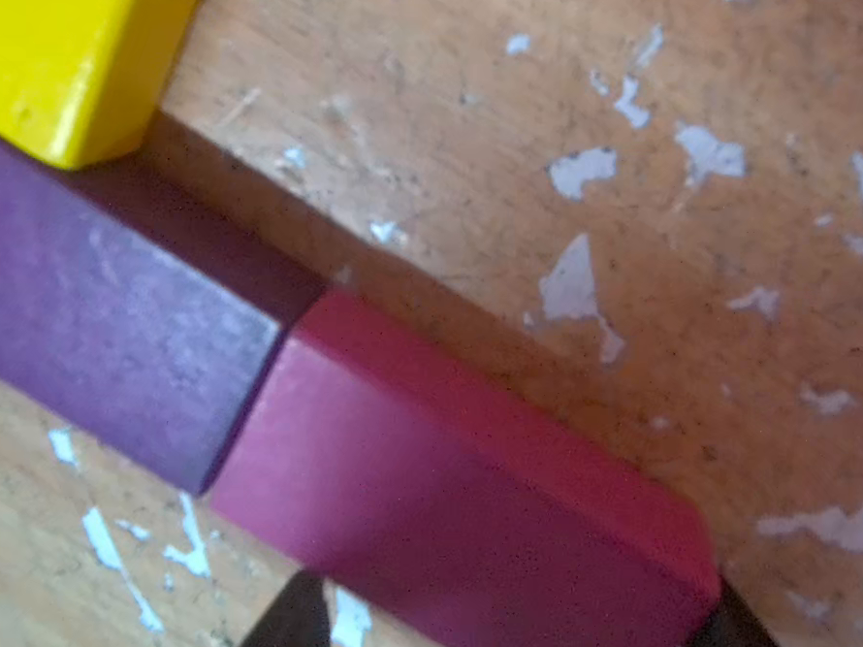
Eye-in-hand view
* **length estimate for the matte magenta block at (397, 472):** 2.4 inches
